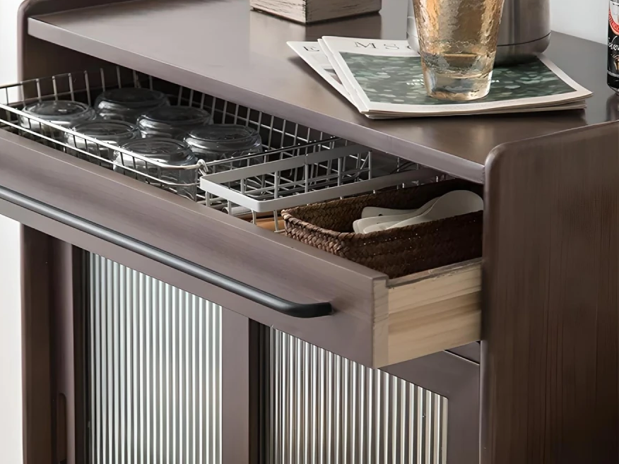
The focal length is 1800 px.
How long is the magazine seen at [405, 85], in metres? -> 0.3 metres
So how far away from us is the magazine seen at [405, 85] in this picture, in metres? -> 1.9 metres
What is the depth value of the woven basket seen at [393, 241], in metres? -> 1.8 metres
